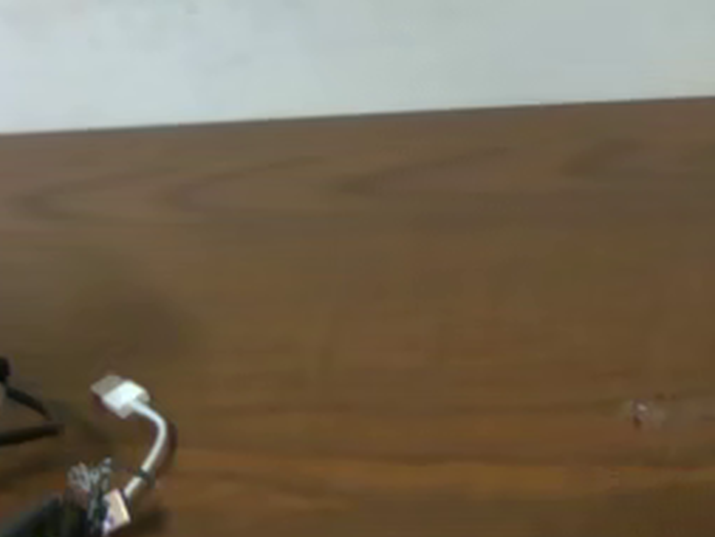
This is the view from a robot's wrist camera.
Q: What's the distance from my viewpoint to point (487, 464)? No need to be exact. Don't use digits.
A: Three hundred thirty-nine millimetres.
Q: How far away does point (560, 165) sit from the point where this was shot? No need to be exact. Don't use digits.
A: Five hundred thirty millimetres.
Q: distance from camera to point (233, 532)? No need to be exact. Don't use digits.
A: Three hundred thirty-seven millimetres.
Q: How far does point (154, 286) lie from the point of view of this shot? No need to be exact. Don't use digits.
A: Four hundred eighty-seven millimetres.
Q: What's the z-distance of point (309, 207) from the camera? No need to be exact. Don't use digits.
A: Five hundred thirty-two millimetres.
Q: i need the depth for point (563, 199)
No need to be exact. Don't use digits.
A: Four hundred ninety-seven millimetres.
Q: what is distance of point (693, 38) to the camera
No need to be exact. Don't use digits.
A: Five hundred sixty-two millimetres.
